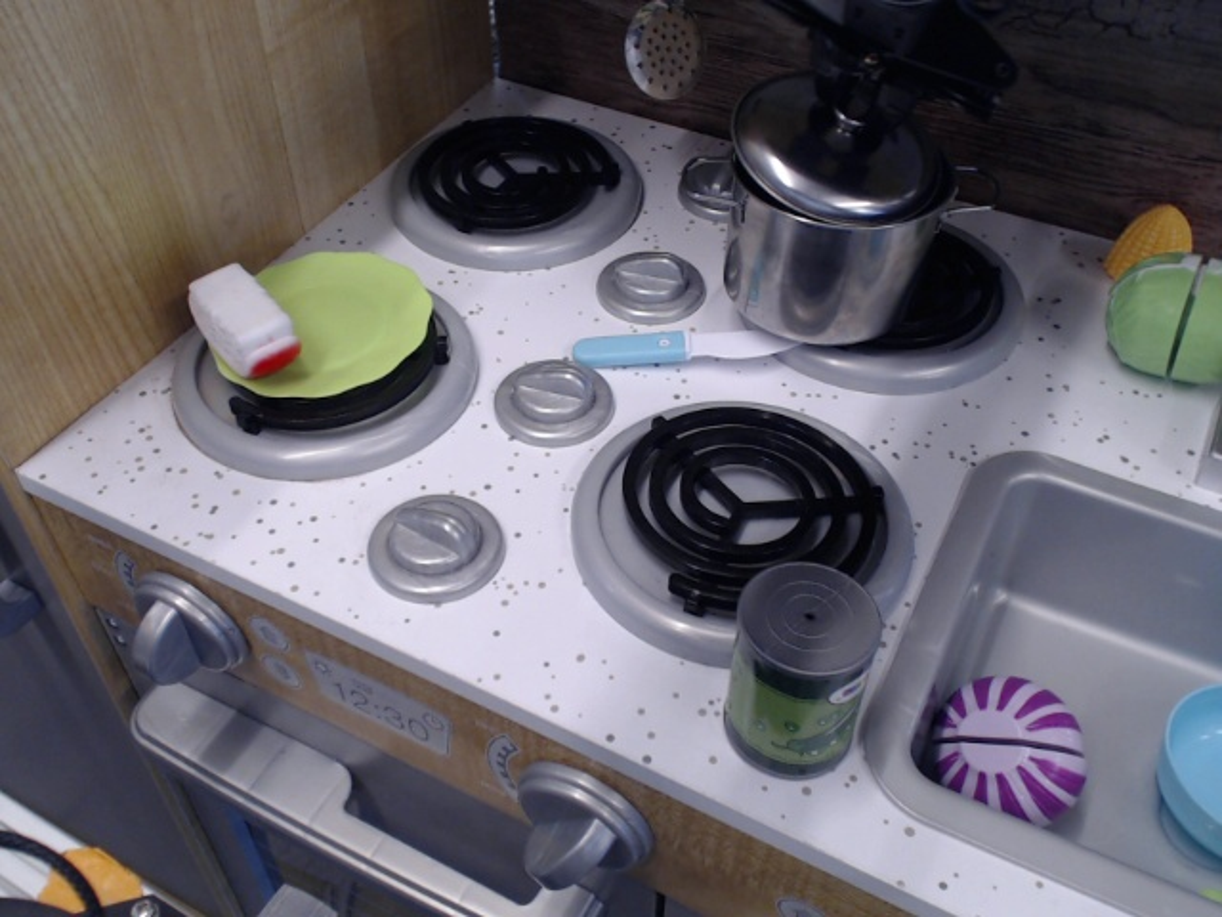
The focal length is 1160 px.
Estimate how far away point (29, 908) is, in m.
0.26
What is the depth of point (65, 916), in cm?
26.2
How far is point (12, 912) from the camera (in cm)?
26.2
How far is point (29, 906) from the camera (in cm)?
26.3
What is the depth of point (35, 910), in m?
0.26
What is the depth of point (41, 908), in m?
0.26
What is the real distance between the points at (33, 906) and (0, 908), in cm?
0.7
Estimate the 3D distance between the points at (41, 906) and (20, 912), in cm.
0.4
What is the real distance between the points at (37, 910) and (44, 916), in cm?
0.3
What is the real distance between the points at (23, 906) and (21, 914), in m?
0.002
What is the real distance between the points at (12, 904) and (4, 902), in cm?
0.2
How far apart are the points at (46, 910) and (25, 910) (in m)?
0.005
